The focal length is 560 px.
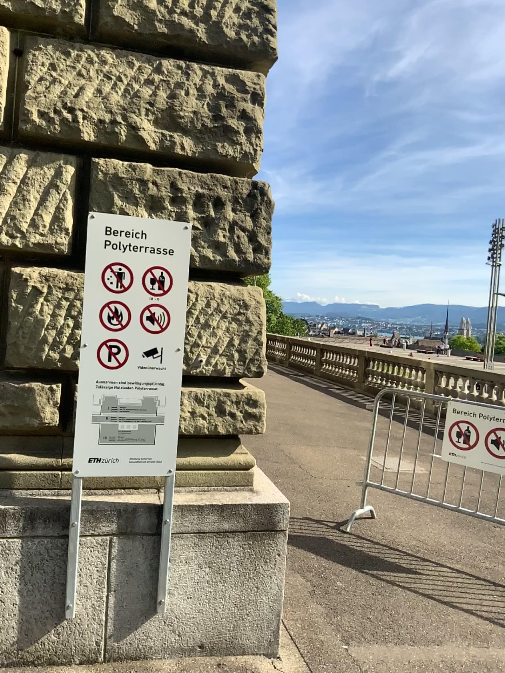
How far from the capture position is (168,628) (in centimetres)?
250

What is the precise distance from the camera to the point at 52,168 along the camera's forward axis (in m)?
2.47

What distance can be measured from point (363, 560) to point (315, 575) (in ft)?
1.57

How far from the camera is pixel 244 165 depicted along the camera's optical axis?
103 inches

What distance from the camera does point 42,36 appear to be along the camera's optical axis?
248 centimetres

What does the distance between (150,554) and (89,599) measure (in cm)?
30

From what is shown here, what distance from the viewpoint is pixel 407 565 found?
12.4 feet

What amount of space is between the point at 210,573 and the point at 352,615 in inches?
39.4

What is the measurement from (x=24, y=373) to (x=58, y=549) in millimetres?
774

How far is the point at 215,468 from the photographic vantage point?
2.70 meters

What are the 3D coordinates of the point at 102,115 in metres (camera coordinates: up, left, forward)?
(0.95, 0.66, 2.50)

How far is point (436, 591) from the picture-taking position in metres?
3.44

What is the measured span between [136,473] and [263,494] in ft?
2.07

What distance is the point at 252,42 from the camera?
8.68ft

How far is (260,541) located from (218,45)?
2.32 m

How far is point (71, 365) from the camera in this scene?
2.55 metres

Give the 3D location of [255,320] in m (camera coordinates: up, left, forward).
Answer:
(0.04, -0.02, 2.81)

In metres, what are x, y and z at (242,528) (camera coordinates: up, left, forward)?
(-0.91, 0.04, 2.57)
